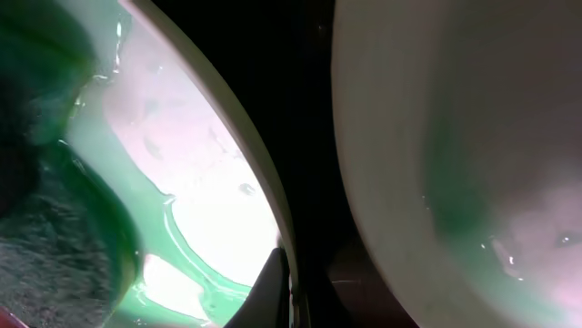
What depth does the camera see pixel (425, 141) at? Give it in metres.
0.075 metres.
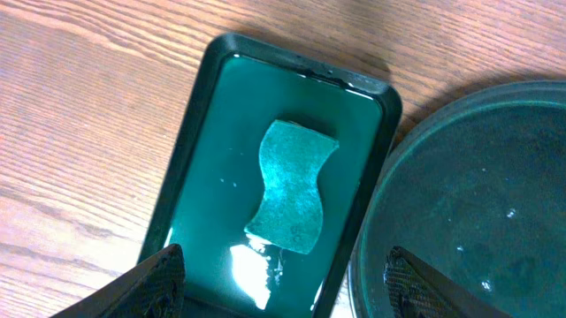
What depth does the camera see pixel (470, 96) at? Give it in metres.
0.290 metres.
